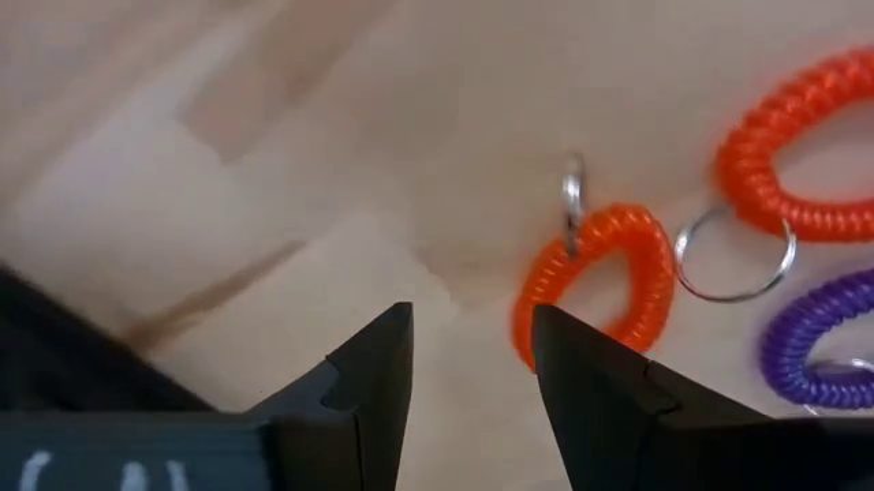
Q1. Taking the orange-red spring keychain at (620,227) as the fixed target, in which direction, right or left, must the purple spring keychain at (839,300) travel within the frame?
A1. left

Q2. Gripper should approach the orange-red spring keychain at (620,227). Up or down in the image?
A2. up

